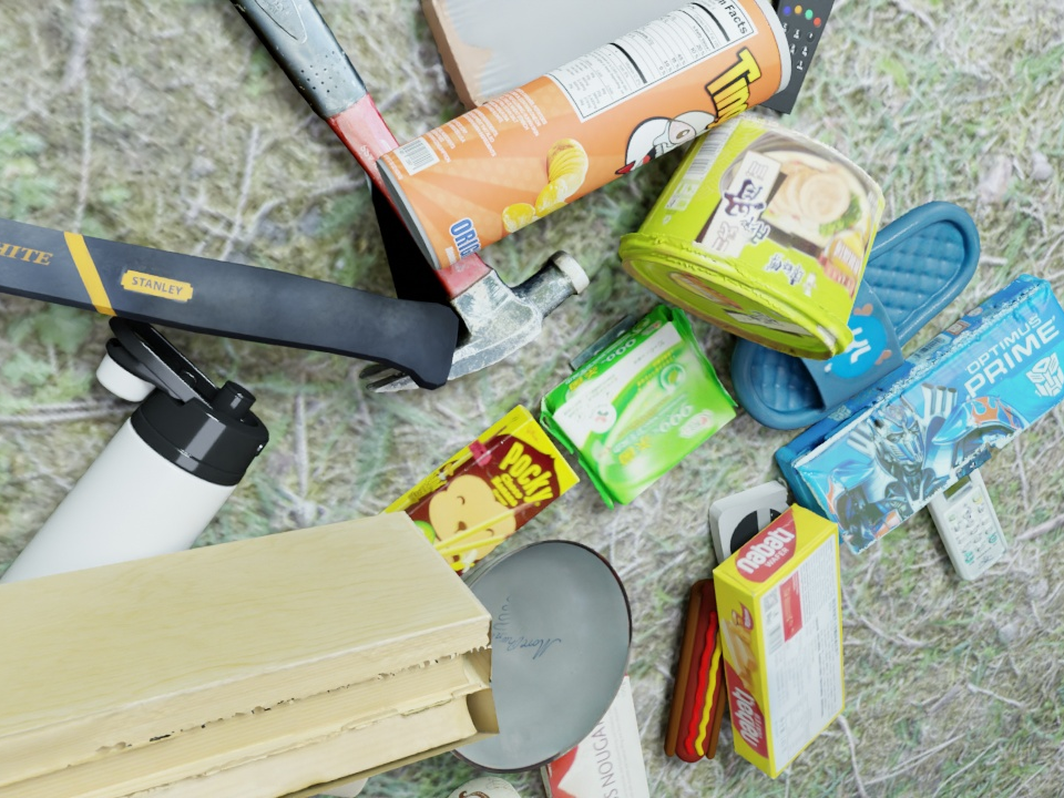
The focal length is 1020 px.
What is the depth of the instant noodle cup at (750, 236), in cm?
59.4
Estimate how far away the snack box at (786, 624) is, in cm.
75.3
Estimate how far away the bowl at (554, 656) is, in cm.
66.2
